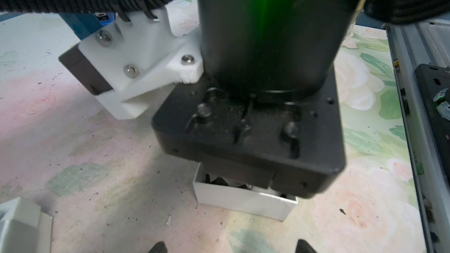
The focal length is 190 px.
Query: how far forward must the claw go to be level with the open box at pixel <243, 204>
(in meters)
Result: 0.036m.
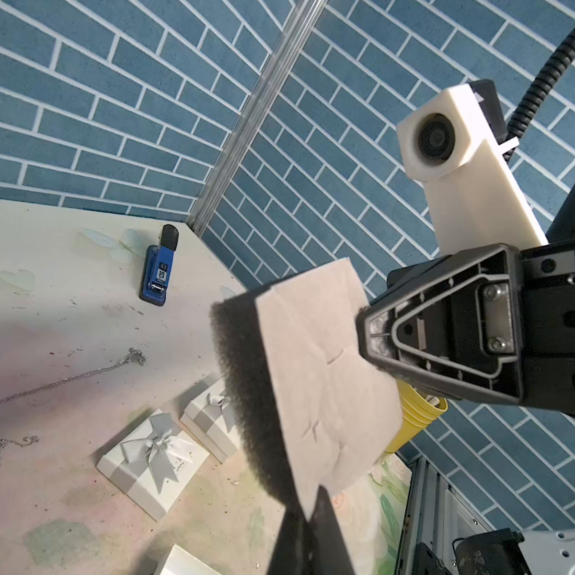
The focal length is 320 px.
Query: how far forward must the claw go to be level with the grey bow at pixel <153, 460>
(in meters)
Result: 0.148m.
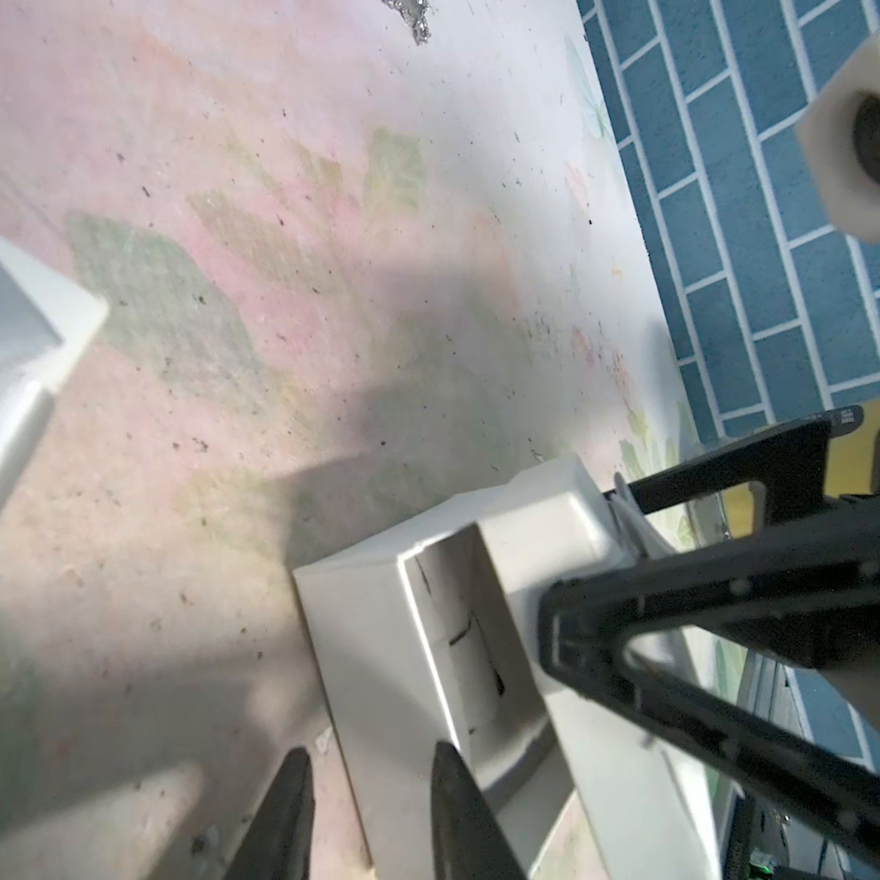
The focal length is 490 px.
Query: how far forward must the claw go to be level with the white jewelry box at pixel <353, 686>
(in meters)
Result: 0.014m.
